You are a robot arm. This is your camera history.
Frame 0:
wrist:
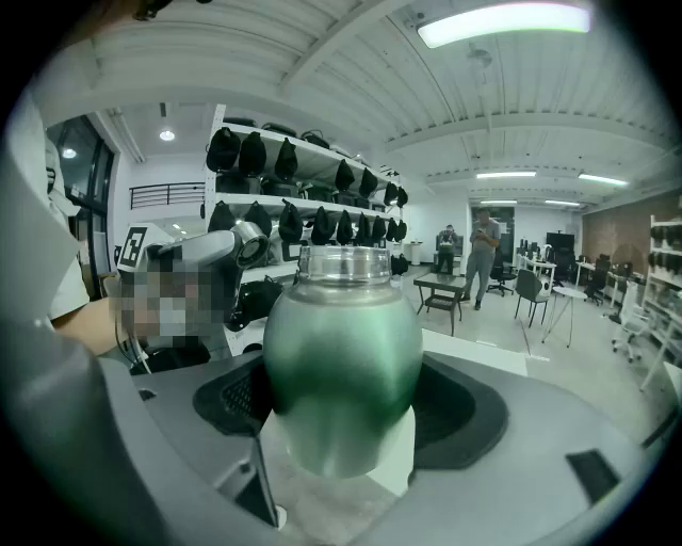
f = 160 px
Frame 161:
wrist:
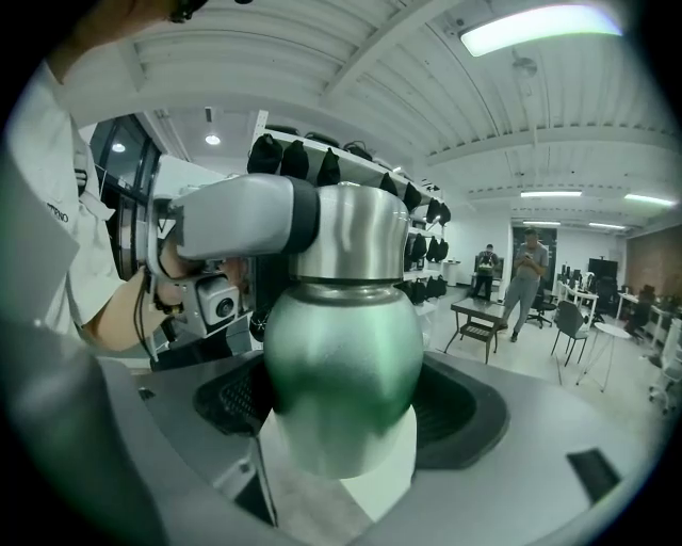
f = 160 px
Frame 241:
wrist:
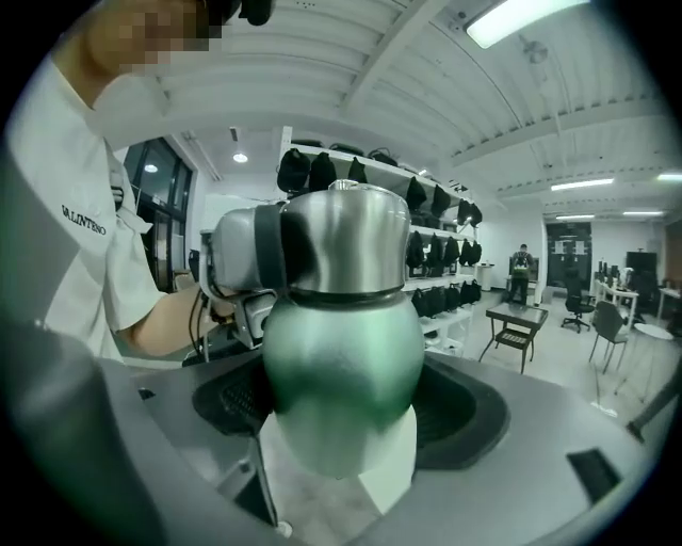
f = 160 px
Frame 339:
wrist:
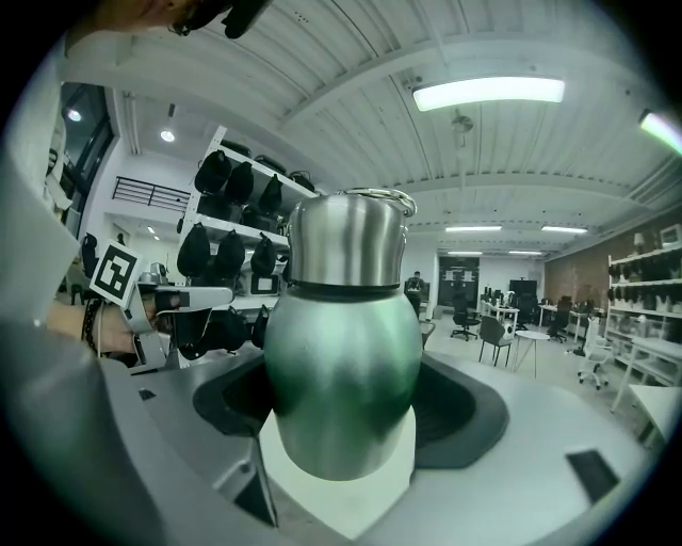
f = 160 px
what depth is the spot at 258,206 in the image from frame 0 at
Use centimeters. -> 74.3 centimeters
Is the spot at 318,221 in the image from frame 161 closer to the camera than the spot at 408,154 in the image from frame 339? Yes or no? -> yes
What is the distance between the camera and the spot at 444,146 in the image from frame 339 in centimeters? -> 150.3 centimeters
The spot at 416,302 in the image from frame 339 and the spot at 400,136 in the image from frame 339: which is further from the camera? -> the spot at 416,302 in the image from frame 339
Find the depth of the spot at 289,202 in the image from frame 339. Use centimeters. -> 126.1 centimeters
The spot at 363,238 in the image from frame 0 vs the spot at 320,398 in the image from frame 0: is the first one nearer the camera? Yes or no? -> no
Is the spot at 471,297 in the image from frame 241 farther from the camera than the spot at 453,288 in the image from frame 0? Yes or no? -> no
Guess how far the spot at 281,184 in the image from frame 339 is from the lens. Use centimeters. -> 91.7 centimeters
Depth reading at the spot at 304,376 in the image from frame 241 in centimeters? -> 5.4 centimeters
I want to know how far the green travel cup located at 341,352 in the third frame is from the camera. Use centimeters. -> 5.4 centimeters
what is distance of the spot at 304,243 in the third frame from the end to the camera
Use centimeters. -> 6.7 centimeters
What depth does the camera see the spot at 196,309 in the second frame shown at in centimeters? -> 9.9 centimeters
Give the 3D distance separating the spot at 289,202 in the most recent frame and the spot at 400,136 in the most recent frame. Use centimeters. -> 157.7 centimeters
